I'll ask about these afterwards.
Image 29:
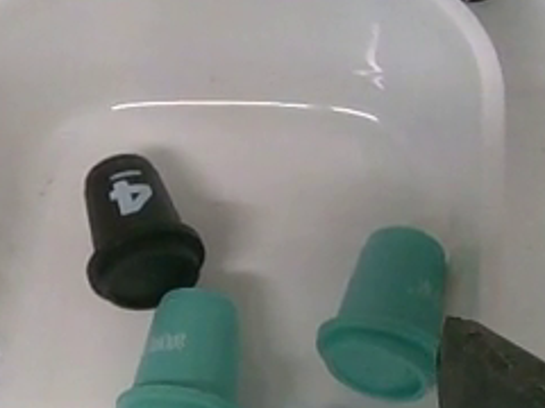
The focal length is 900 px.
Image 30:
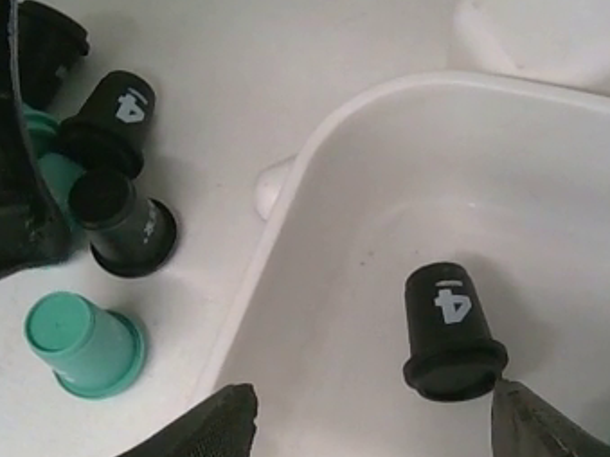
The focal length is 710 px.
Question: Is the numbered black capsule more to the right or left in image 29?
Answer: Left

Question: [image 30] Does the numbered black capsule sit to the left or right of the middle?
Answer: Right

